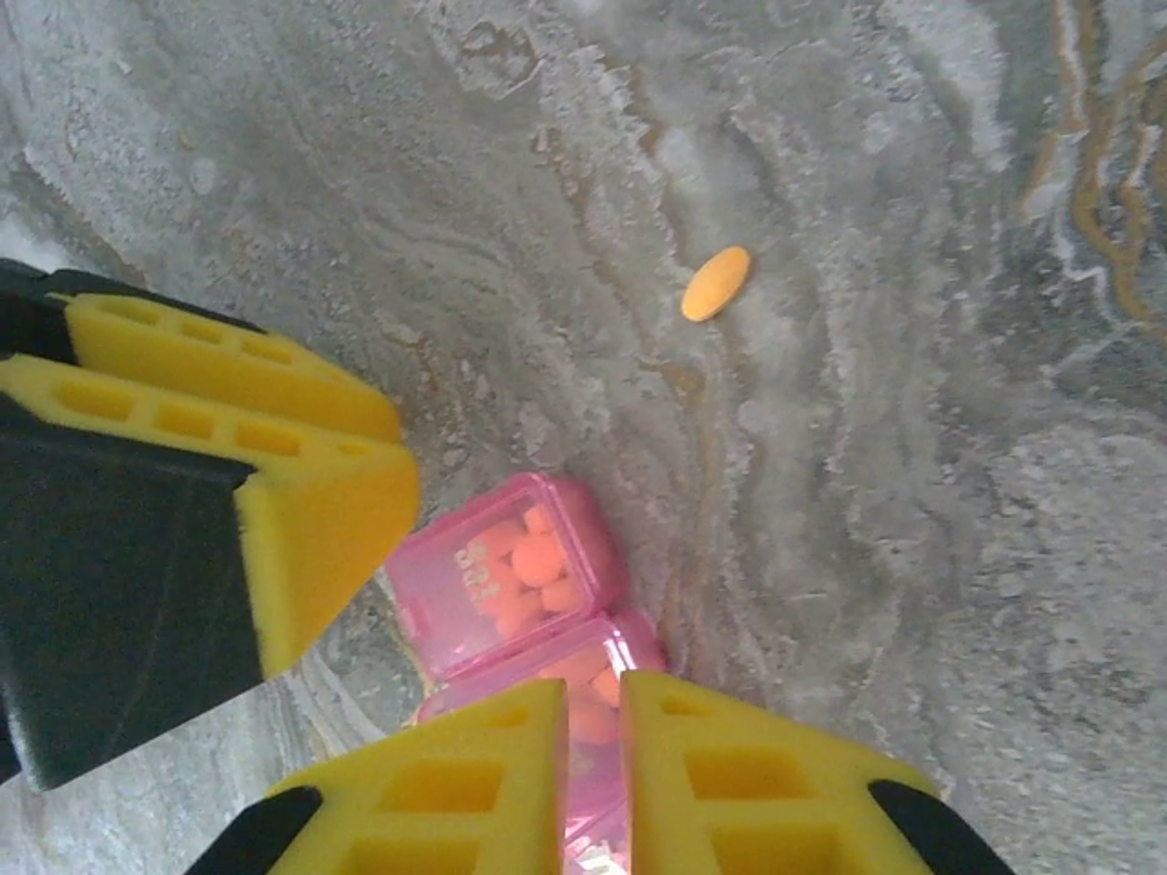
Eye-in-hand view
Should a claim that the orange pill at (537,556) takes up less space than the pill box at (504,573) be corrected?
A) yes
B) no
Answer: B
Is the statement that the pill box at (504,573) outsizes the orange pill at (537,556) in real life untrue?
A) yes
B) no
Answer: B
